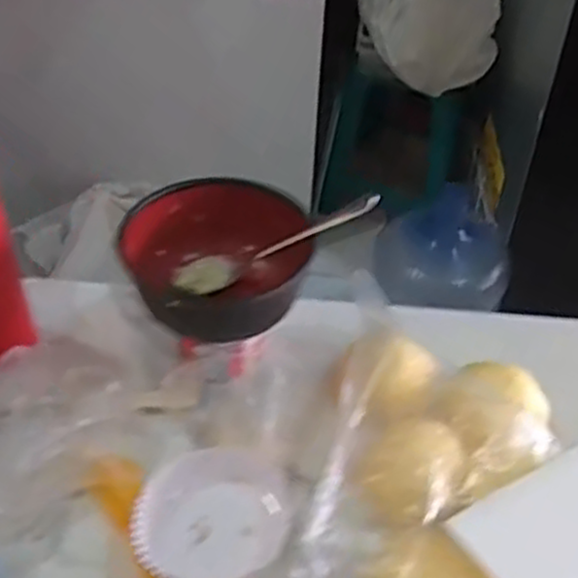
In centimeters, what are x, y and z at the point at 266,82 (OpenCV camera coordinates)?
(-4.7, -43.0, 160.2)

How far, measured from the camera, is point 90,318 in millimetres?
724

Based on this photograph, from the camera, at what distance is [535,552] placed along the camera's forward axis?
1.598ft

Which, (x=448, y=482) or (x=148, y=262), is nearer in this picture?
(x=448, y=482)

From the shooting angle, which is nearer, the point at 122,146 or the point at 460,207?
the point at 460,207

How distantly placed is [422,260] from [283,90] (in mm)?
470

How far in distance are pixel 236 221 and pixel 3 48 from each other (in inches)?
43.38

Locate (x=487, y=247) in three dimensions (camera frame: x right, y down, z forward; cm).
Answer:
(37.2, -7.9, 145.4)

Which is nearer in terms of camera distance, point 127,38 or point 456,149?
point 127,38

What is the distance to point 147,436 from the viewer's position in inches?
24.47

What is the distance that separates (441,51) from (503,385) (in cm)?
108.0

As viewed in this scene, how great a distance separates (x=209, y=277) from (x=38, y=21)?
3.606 feet

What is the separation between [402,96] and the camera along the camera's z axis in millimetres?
2223

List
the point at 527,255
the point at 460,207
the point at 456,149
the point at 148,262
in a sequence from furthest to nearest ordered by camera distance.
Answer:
the point at 456,149 > the point at 527,255 > the point at 460,207 > the point at 148,262

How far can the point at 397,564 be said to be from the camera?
1.631 ft

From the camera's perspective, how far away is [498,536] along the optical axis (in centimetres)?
49.7

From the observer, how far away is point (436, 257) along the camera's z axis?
1.460 m

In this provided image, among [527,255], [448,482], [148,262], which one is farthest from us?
[527,255]

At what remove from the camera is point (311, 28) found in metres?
1.534

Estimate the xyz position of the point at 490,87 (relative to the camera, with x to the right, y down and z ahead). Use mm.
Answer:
(438, -438, 1672)

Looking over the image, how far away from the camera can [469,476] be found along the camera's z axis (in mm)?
531

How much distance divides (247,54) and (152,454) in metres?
1.130

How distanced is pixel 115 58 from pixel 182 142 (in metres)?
0.224
